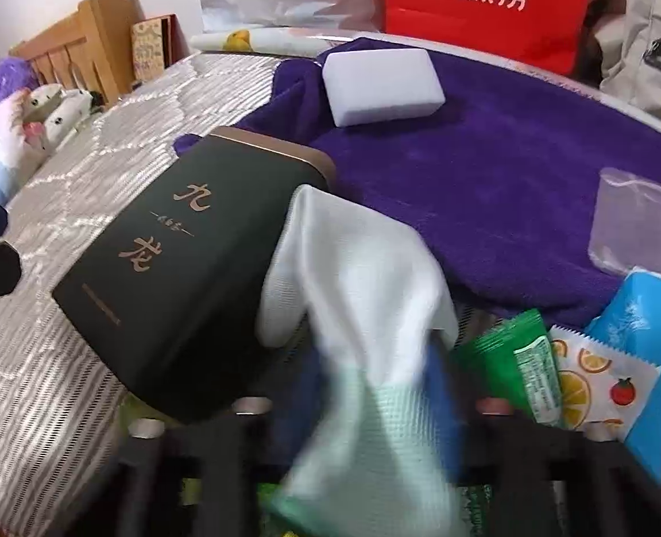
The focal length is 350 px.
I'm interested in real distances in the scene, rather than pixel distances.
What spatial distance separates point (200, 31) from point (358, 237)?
0.755 meters

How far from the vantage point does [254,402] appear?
82 mm

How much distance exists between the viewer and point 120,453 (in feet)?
0.204

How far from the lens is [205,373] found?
11.7 cm

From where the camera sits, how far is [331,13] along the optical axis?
0.331 metres

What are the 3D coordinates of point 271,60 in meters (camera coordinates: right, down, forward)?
(-0.078, -0.247, 0.368)

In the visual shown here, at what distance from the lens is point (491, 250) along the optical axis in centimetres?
14.0

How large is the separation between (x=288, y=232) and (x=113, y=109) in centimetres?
40.4

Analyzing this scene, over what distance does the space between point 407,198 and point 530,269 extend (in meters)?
0.090

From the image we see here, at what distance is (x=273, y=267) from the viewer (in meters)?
0.126

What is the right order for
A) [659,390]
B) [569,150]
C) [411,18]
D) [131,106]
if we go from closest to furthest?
[659,390] < [569,150] < [411,18] < [131,106]

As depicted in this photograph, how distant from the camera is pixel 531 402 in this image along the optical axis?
0.338 ft

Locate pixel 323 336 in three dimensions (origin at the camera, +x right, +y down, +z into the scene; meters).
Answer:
(-0.002, 0.020, 0.105)

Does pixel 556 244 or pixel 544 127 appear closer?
pixel 556 244

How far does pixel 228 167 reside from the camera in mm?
146

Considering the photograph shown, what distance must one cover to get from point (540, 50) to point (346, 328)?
0.363m

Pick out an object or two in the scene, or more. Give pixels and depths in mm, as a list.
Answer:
- dark green rectangular tin (177, 270): 115 mm

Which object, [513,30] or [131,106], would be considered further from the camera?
[131,106]
